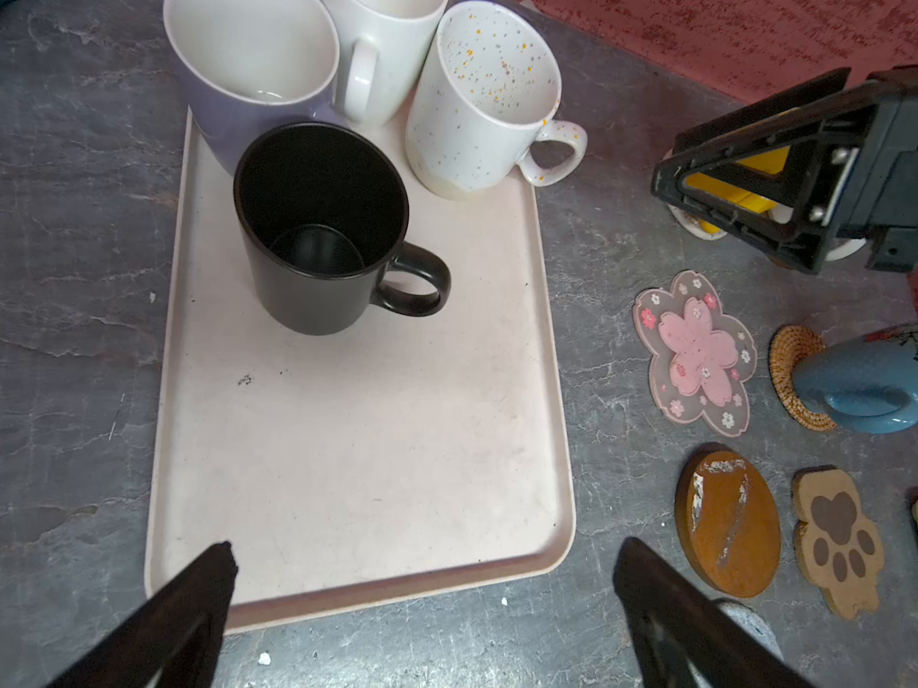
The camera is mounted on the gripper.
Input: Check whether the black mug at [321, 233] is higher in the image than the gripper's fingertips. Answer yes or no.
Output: Yes
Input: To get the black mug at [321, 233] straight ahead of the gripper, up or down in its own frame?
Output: Up
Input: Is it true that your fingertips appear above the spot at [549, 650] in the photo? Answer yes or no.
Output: Yes
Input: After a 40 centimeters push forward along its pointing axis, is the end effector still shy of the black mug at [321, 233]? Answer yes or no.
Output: No
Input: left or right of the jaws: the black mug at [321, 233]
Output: Left
